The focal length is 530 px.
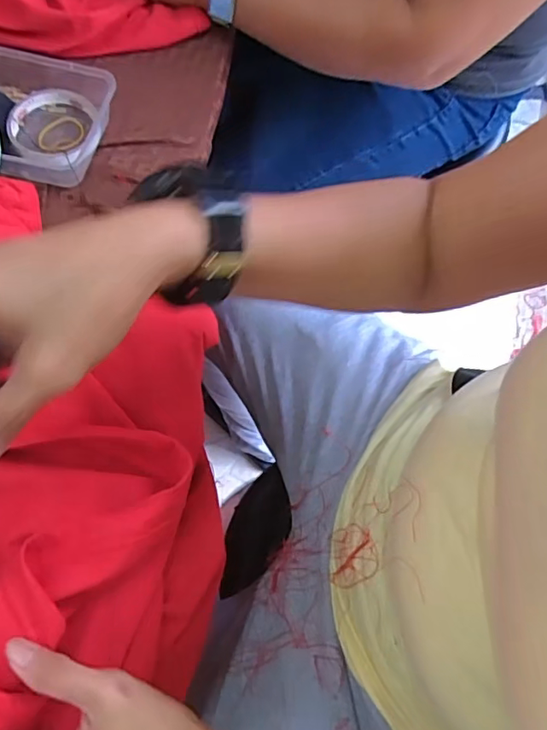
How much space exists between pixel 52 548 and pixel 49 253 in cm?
19.7

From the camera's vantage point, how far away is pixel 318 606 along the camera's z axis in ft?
1.495

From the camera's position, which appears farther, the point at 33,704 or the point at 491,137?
the point at 491,137

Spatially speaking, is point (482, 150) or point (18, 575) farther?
point (482, 150)

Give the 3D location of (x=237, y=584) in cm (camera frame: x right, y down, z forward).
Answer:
(-4.0, 23.5, 54.0)

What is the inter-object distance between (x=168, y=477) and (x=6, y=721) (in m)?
0.167

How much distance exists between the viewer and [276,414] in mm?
584

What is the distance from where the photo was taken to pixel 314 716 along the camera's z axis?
0.433 meters

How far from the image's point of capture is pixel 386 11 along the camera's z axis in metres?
0.522

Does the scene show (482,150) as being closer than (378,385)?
No

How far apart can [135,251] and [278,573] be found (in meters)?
0.369

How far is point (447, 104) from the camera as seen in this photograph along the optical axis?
0.683m

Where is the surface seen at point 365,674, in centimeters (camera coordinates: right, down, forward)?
(7.1, 24.9, 41.0)

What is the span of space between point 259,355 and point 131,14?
14.64 inches

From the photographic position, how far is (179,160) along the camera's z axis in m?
0.523

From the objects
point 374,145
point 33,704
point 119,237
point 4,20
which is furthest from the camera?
point 374,145

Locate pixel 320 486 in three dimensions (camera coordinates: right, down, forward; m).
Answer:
(0.043, 0.120, 0.508)

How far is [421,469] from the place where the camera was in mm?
366

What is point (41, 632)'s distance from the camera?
286mm

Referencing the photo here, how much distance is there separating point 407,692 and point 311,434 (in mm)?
237

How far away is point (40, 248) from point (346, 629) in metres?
0.373

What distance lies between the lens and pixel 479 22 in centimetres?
50.5

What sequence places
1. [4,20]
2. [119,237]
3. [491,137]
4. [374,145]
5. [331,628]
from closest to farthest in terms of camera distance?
[119,237]
[331,628]
[4,20]
[374,145]
[491,137]
